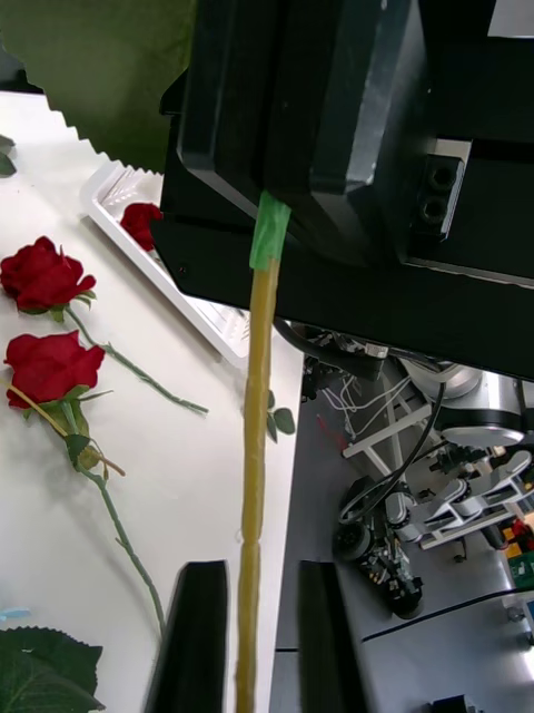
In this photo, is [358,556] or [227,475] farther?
[358,556]

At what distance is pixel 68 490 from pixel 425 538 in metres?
3.310

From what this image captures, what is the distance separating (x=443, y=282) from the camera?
9.4 centimetres

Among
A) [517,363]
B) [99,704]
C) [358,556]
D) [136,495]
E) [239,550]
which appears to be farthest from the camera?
[358,556]

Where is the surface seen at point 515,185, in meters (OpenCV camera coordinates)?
(0.050, -0.034, 0.086)

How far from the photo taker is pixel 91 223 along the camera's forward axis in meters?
0.652

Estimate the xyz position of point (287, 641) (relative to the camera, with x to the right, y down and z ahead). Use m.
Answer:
(0.084, 1.048, 1.592)

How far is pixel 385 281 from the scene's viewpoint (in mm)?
99

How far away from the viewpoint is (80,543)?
37.2cm

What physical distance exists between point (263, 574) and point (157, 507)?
17.2cm

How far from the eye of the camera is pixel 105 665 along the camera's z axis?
0.334 meters

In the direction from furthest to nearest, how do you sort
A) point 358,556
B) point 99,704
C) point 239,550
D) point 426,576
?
point 426,576 > point 358,556 > point 239,550 > point 99,704

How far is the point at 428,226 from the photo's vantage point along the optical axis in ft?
0.296

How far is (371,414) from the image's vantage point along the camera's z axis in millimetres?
3596

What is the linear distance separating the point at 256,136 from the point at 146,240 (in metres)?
0.631

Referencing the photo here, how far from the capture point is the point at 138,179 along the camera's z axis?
0.766m

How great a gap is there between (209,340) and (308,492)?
179.9 centimetres

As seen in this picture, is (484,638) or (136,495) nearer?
(136,495)

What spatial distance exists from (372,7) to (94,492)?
1.404 ft

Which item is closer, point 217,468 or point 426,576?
point 217,468

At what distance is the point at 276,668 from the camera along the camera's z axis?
1.475 meters

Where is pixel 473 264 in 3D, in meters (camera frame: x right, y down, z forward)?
(0.044, -0.019, 0.092)

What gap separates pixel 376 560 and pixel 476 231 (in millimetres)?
2444
